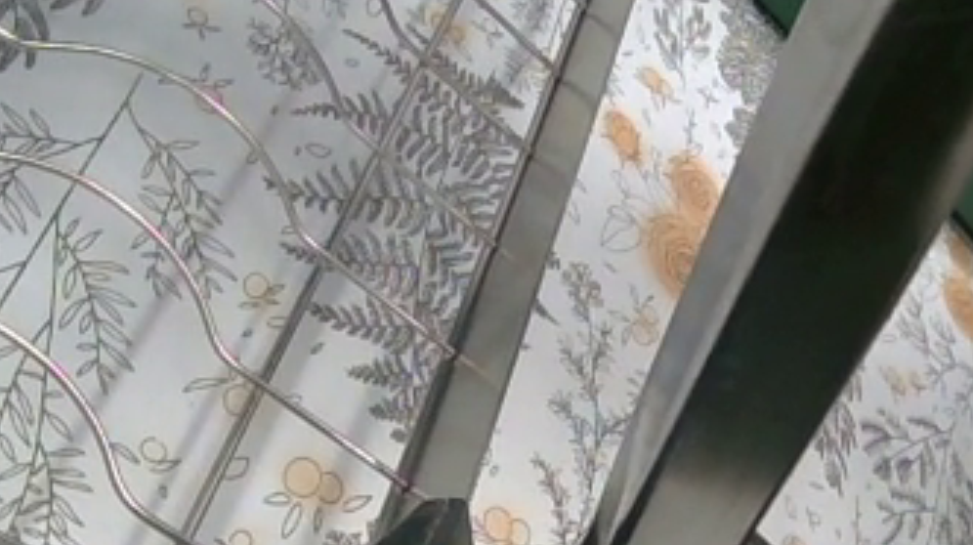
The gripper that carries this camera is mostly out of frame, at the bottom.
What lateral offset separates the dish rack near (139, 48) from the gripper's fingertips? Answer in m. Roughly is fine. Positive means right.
-0.12

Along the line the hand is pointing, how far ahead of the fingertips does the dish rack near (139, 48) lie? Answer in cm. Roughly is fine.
18

